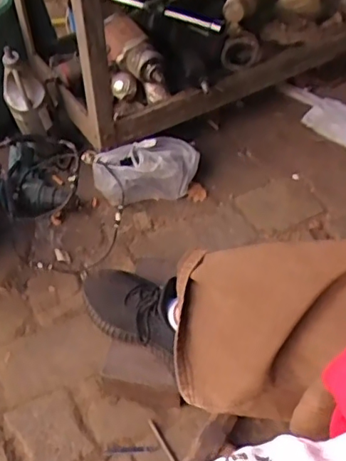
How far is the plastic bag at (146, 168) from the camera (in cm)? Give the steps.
Edges: (93, 175), (199, 164)
Real size: about 20.1 cm
Size in the image = sqrt((199 - 93)^2 + (175 - 164)^2) = 107 px
Focal length: about 540 px
Depth = focal length * real size / size in the image = 540 * 20.1 / 107 = 101.4 cm
